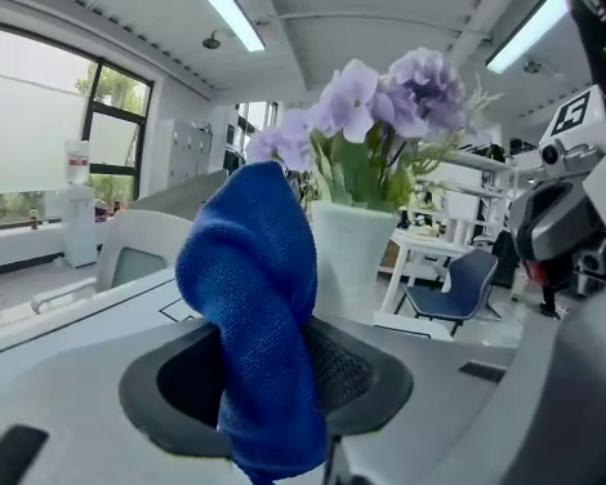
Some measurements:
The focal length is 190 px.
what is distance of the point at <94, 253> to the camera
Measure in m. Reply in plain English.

From the viewpoint of this photo, the point at <94, 253> is 1.383 metres away.

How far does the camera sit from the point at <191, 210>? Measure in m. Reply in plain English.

Seen from the camera, the point at <191, 210> lies at a depth of 2.496 metres.

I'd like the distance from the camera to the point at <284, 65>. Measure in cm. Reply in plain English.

The estimated depth of the point at <284, 65> from the camera is 217.8 centimetres.

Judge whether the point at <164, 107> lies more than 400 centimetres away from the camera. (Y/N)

N

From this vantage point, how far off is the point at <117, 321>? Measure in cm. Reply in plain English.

The estimated depth of the point at <117, 321> from the camera is 20.5 centimetres.

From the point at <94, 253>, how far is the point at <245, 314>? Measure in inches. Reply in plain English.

The real-world distance between the point at <94, 253> and the point at <245, 314> is approximately 100.4 inches.

